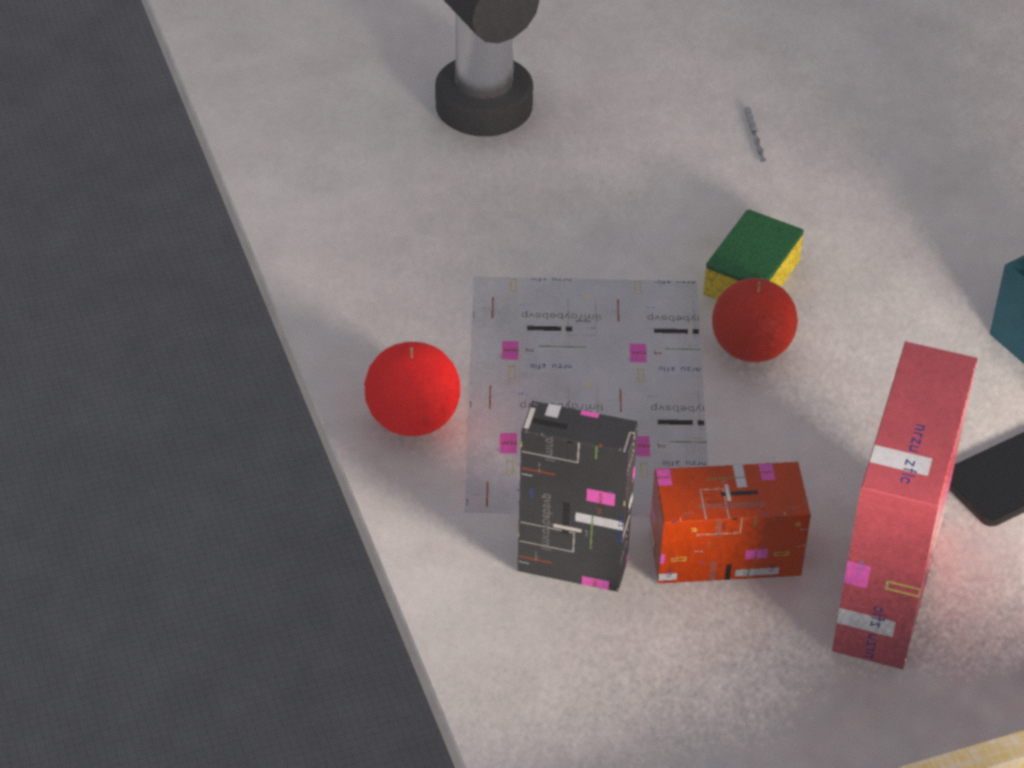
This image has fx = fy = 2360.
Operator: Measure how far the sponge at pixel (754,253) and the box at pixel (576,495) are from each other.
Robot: ~0.41 metres
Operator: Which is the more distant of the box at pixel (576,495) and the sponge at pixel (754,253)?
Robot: the sponge
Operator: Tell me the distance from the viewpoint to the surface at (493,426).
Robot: ~2.08 metres
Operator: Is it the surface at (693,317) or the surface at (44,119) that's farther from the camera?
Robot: the surface at (44,119)
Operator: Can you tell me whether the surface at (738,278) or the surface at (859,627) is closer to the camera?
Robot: the surface at (859,627)
